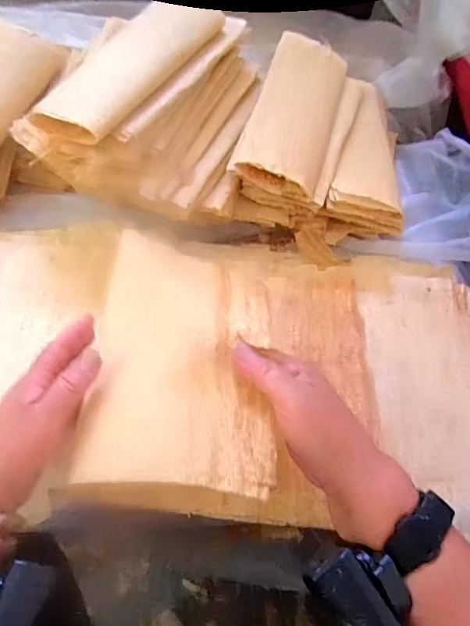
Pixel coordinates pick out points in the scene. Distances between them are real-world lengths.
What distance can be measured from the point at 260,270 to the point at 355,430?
26.7 cm

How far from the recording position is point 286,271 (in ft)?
1.751

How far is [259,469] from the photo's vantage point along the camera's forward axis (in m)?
0.304

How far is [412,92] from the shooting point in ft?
2.370

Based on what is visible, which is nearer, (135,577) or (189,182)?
(189,182)

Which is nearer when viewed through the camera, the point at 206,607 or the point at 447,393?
the point at 447,393

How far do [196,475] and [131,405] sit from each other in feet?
0.249

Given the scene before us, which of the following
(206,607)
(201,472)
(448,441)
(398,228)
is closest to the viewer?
(201,472)

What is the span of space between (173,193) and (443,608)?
42.8 cm

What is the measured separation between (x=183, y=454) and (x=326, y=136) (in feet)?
1.473

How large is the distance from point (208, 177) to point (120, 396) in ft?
0.939

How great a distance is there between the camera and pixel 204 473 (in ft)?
0.980

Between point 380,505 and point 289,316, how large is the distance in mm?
254

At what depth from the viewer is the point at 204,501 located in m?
0.391

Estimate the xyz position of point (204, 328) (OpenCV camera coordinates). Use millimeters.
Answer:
(-24, 12, 347)

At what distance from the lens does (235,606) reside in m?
0.772

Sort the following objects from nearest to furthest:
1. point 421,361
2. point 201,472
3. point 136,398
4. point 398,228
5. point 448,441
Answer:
1. point 201,472
2. point 136,398
3. point 448,441
4. point 421,361
5. point 398,228

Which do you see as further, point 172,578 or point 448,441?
point 172,578

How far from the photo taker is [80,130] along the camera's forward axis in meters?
0.439

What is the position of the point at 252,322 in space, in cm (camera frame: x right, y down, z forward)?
(1.4, 0.8, 34.3)

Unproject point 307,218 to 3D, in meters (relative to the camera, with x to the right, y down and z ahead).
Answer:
(0.091, -0.117, 0.540)

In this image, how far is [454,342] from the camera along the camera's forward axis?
1.652 feet

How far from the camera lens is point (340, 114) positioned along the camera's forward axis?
0.602 metres
